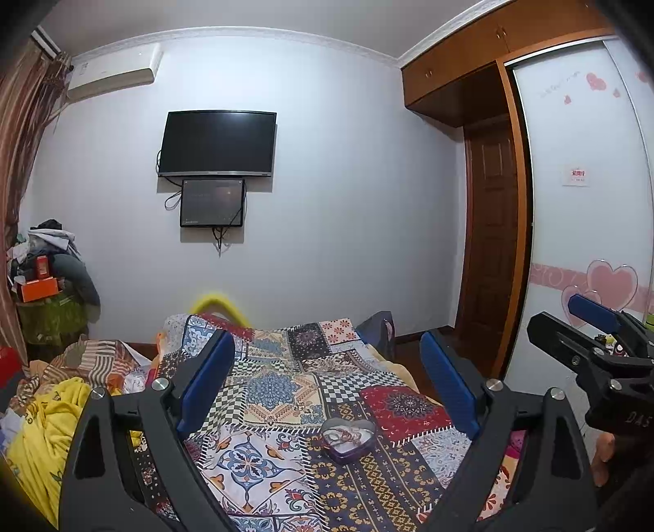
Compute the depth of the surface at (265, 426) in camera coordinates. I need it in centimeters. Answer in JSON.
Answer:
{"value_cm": 40.2}
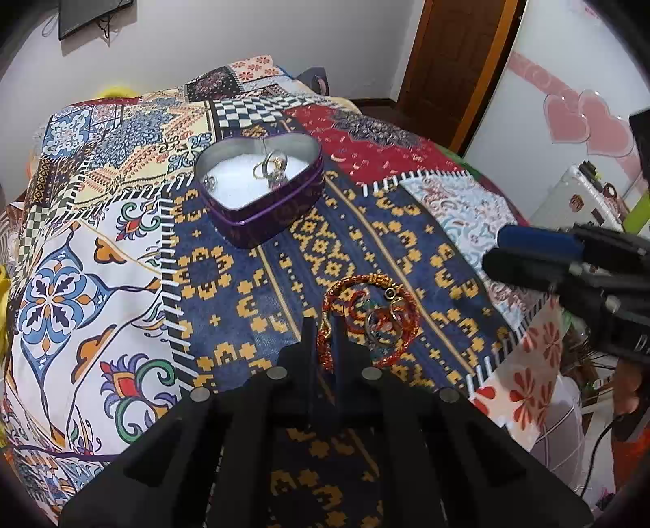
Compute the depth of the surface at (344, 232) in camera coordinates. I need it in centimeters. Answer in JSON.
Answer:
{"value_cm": 16.5}
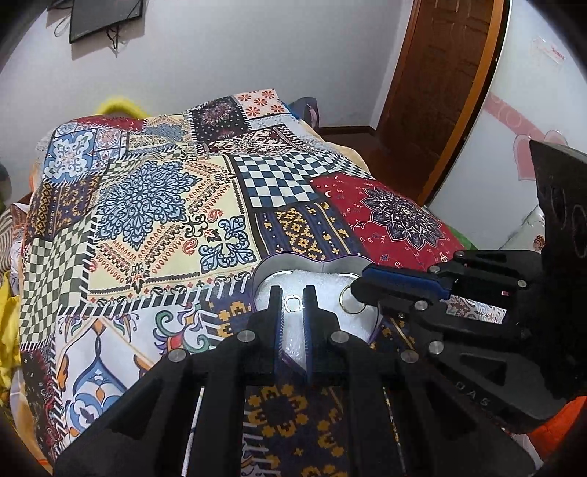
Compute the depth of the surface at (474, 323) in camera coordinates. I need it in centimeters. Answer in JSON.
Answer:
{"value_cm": 7.3}
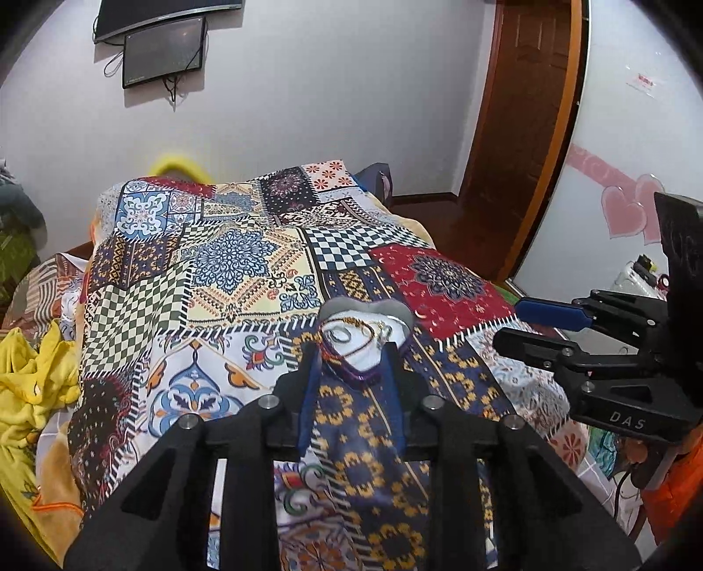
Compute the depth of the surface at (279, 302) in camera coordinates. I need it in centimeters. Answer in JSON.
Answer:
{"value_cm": 31.7}
